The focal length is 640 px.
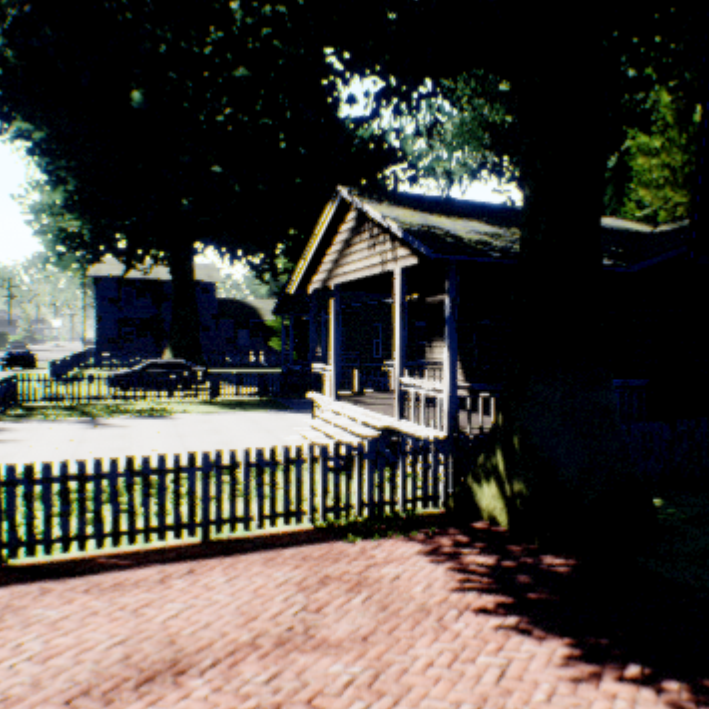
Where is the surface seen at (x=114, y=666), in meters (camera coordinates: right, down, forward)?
(-2.07, 2.78, 6.07)

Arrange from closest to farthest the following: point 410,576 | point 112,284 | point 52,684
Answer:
1. point 52,684
2. point 410,576
3. point 112,284

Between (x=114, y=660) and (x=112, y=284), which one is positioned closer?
(x=114, y=660)

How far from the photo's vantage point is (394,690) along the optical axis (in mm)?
5331

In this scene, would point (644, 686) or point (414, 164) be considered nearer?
point (644, 686)

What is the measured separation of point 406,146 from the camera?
4183 centimetres

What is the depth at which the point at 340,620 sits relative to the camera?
22.1 feet

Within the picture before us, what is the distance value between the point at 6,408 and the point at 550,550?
74.4 ft

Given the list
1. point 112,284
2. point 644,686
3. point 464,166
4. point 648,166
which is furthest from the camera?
point 112,284

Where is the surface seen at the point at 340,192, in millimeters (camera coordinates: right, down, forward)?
(-205, -4109, 16476)

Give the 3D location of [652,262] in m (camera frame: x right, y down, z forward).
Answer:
(6.28, -1.95, 12.61)

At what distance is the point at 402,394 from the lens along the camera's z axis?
1426 centimetres

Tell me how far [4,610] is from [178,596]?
1733mm

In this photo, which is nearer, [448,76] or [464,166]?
[448,76]

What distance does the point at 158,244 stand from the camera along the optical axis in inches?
1991

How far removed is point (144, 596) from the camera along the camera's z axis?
765 centimetres

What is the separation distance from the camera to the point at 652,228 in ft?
59.6

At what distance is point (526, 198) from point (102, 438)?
47.9 feet

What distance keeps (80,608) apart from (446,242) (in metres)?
7.99

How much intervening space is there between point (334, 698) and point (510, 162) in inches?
2203

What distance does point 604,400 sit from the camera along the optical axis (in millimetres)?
9040

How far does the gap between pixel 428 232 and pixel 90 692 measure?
9.25m

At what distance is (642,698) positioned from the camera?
4924 millimetres
